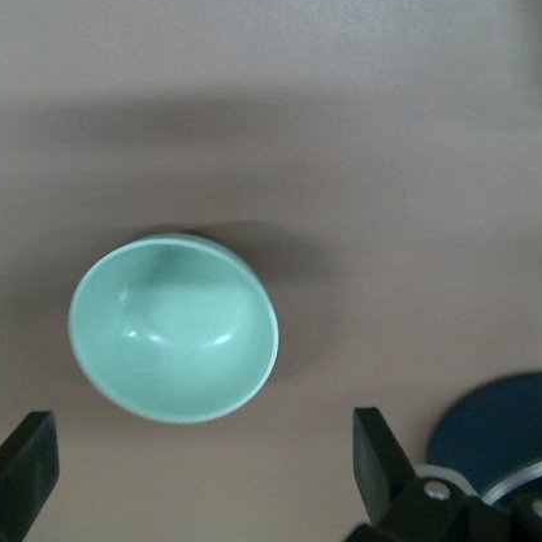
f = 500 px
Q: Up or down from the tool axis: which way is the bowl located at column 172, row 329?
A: down
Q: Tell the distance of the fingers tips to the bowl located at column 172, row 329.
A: about 21.5 centimeters
